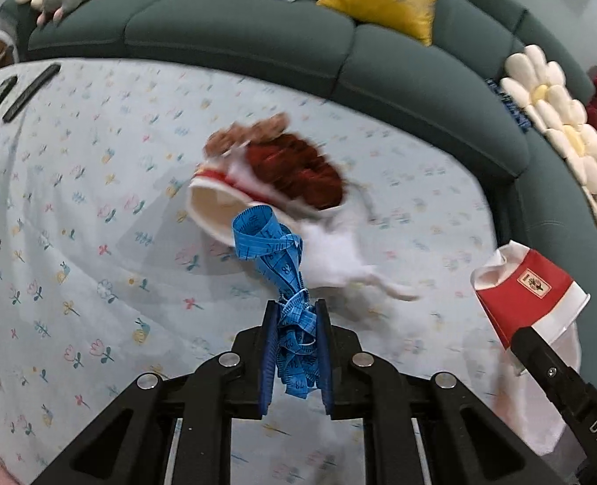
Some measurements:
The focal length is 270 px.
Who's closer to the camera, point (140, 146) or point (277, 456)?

point (277, 456)

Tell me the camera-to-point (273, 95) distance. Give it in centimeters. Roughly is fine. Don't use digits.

thirty-three centimetres

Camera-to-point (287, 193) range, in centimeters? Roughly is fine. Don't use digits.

twenty centimetres

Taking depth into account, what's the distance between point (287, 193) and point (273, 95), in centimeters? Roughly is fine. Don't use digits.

twenty-one centimetres

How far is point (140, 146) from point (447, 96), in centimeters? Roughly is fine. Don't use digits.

seventy-seven centimetres

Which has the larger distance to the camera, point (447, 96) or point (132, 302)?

point (447, 96)

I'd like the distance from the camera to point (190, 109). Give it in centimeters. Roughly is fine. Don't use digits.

twenty-nine centimetres

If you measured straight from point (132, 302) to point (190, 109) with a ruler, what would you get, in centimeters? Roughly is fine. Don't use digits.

twenty-four centimetres

